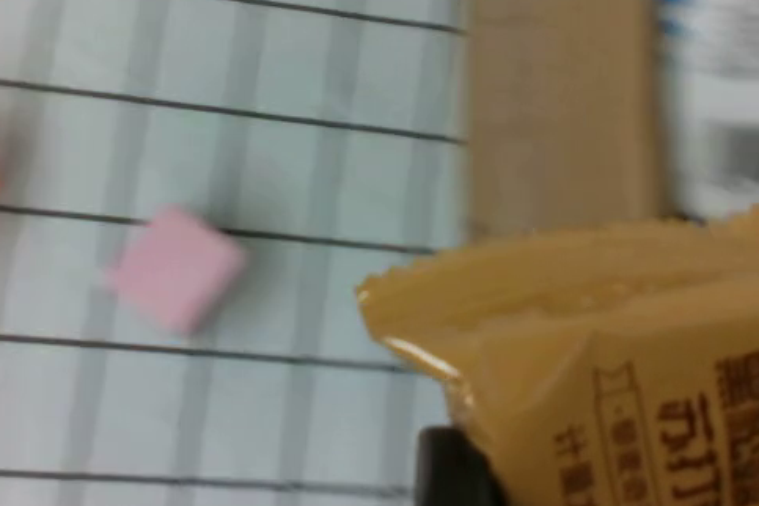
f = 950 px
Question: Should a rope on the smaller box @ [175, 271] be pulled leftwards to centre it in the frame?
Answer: no

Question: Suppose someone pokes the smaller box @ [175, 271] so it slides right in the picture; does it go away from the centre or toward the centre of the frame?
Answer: toward the centre

